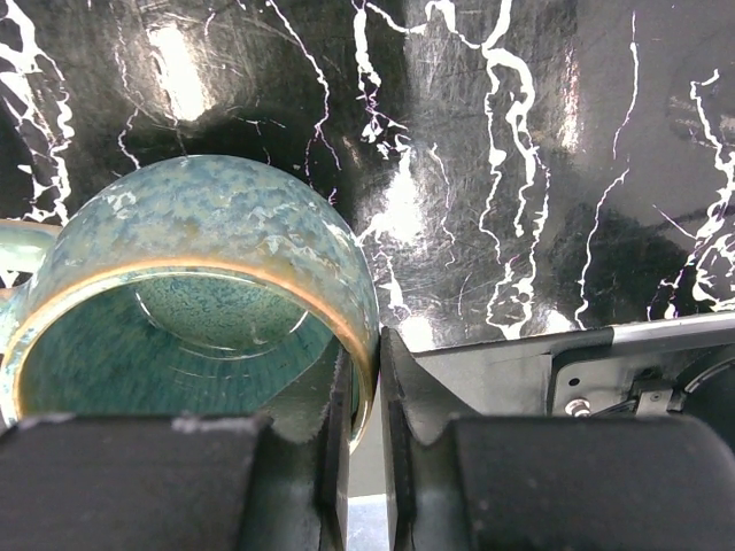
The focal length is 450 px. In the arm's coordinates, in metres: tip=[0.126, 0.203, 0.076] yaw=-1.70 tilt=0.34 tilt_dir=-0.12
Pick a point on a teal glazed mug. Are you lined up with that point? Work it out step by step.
Teal glazed mug: at (192, 289)
Spot straight below the gripper: (366, 339)
Gap right in the image ≈ -0.064 m
Gap up in the image ≈ 0.005 m
Image right, in the arm's axes = (cos(yaw), sin(yaw)) = (cos(-1.70), sin(-1.70)) = (-0.129, -0.992)
Image up, in the arm's axes = (-sin(yaw), cos(yaw)) = (0.992, -0.129)
Move = gap right × image right + gap up × image up = -0.064 × (-0.129, -0.992) + 0.005 × (0.992, -0.129) = (0.013, 0.063) m
New position = tip + move = (0.126, 0.203) + (0.013, 0.063) = (0.139, 0.266) m
Length of the move = √(0.013² + 0.063²) = 0.064 m
Lined up (within 0.02 m)? 0.064 ≥ 0.02, so no
